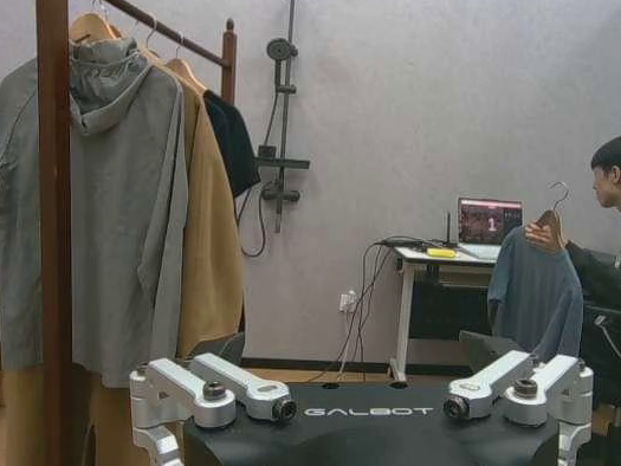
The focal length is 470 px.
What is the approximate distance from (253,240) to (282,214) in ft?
0.653

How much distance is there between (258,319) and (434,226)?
1.057m

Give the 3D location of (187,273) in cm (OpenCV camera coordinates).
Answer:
(-24.1, 8.0, 92.5)

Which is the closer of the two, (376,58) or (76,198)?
(76,198)

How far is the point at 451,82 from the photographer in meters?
2.357

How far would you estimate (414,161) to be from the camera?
7.879 feet

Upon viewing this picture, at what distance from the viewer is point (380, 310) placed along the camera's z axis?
2481 millimetres

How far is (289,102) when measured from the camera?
2.350 meters

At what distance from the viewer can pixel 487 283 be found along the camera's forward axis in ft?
6.493

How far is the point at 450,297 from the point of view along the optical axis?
7.498 ft

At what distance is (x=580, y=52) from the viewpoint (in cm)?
235.4

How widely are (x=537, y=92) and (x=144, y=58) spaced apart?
2.152 meters

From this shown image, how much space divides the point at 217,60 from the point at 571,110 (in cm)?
191.5

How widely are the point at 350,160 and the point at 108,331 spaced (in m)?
1.696

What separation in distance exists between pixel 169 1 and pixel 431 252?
68.07 inches

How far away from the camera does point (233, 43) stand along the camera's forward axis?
1.531 metres

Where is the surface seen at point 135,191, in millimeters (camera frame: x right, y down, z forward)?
(-335, -81, 905)

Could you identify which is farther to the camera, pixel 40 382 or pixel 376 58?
pixel 376 58

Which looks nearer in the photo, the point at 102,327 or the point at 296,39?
the point at 102,327

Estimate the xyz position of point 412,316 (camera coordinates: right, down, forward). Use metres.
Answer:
(0.506, 0.414, 2.293)

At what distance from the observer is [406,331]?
2243 millimetres
